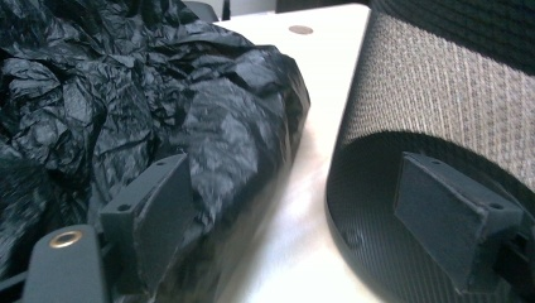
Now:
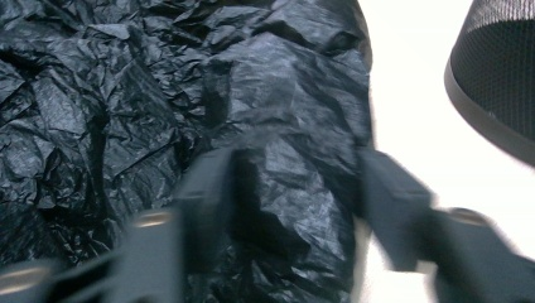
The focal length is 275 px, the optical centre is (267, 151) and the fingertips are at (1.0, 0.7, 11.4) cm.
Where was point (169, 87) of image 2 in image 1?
[154, 103]
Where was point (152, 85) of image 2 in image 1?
[141, 99]
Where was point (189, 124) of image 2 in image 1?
[163, 130]
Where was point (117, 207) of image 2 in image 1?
[98, 173]
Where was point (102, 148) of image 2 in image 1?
[98, 134]
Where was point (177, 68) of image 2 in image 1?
[162, 91]
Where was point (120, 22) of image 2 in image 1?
[130, 53]
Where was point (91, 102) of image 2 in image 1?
[99, 105]
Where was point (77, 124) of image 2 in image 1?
[86, 116]
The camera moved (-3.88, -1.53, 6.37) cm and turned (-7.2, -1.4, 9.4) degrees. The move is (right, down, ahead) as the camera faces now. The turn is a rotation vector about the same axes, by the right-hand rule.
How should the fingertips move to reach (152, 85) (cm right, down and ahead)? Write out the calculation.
Match in image 1: (141, 99)
Lens distortion: small
Without the rotation = (141, 99) rotated by (7.2, 1.4, -9.4) degrees = (136, 85)
Disparity in x = 136 − 152 = -16 px
Pixels from centre = 136 − 267 = -131 px
Depth = (focal length × move right − pixels from centre × move ahead) / disparity = (275 × (-3.88) − (-131) × 6.37) / (-16) = (-1067 − (-834.47)) / (-16) = -232.53 / (-16) = 14.5 cm
Right of the camera = (x − centre x) × depth / focal length = (152 − 267) × 14.5 / 275 = -6.1 cm
Down from the camera = (y − centre y) × depth / focal length = (85 − 151) × 14.5 / 275 = -3.5 cm
Offset = (right, down, depth) − fingertips = (-6.1, -3.5, 14.5) − (1.0, 0.7, 11.4) = (-7.1, -4.2, 3.1) cm
Between the fingers? no
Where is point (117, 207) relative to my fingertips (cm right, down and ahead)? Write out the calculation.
Match in image 1: (98, 173)
Lens distortion: small
Without the rotation = (98, 173) rotated by (7.2, 1.4, -9.4) degrees = (111, 165)
Disparity in y = 165 − 207 = -42 px
Pixels from centre = 165 − 151 = 14 px
Depth = (focal length × move down − pixels from centre × move ahead) / disparity = (275 × (-1.53) − 14 × 6.37) / (-42) = (-420.75 − 89.18) / (-42) = -509.93 / (-42) = 12.1 cm
Right of the camera = (x − centre x) × depth / focal length = (117 − 267) × 12.1 / 275 = -6.6 cm
Down from the camera = (y − centre y) × depth / focal length = (207 − 151) × 12.1 / 275 = 2.5 cm
Offset = (right, down, depth) − fingertips = (-6.6, 2.5, 12.1) − (1.0, 0.7, 11.4) = (-7.6, 1.8, 0.7) cm
Between the fingers? no
